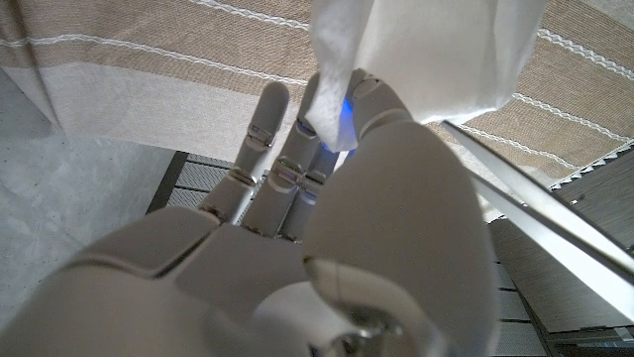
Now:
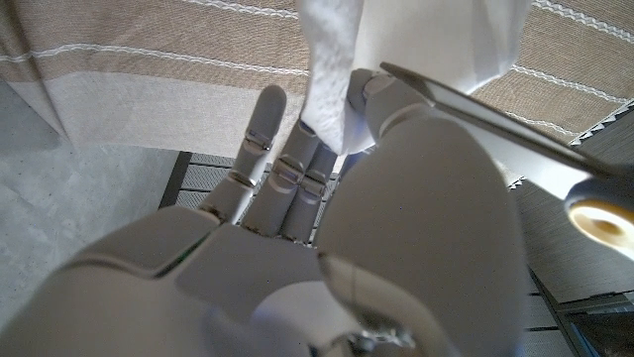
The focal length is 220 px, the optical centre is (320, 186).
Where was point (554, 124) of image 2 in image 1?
[556, 156]
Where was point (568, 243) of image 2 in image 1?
[561, 272]
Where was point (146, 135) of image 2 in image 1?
[142, 131]
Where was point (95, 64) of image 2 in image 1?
[94, 57]
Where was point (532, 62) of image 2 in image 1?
[539, 94]
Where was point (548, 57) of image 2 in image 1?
[555, 90]
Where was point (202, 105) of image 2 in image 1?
[203, 107]
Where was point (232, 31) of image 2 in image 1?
[239, 36]
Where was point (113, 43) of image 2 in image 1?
[115, 37]
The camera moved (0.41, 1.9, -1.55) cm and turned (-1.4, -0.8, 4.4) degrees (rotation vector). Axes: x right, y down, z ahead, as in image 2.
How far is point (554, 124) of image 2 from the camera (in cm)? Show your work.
Same point in image 1: (556, 156)
Lens distortion: small
Corrected for the turn = (556, 156) rotated by (1.4, 0.8, -4.4) degrees = (561, 131)
Shift in x = 561 − 554 = 7 px, too small to triangulate
Depth ≈ 65.9 cm
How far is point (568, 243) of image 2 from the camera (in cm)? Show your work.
Same point in image 1: (561, 272)
Lens distortion: small
Corrected for the turn = (561, 272) rotated by (1.4, 0.8, -4.4) degrees = (572, 248)
Shift in y = 248 − 243 = 5 px, too small to triangulate
Depth ≈ 134.1 cm
